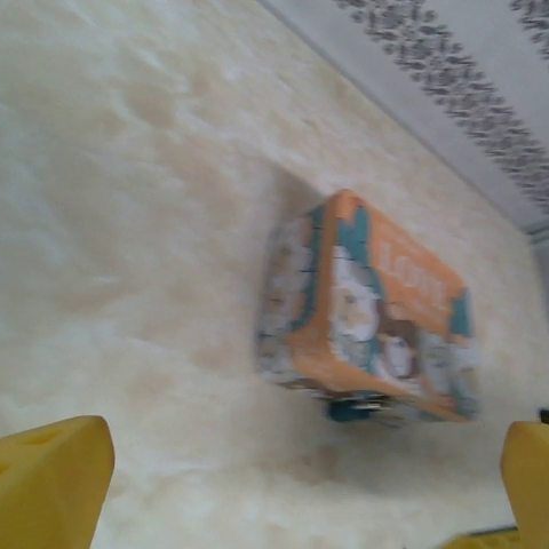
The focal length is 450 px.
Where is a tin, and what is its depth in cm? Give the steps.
Position in the image: (386, 300)
Edges: (367, 203), (367, 419)
Size in the image = 419 − 203 = 216 px
Actual size ≈ 15.7 cm
Depth = focal length × actual size / size in the image = 450 × 15.7 / 216 = 32.7 cm
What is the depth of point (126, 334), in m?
0.248
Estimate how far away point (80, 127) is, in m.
0.267
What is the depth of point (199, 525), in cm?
24.2
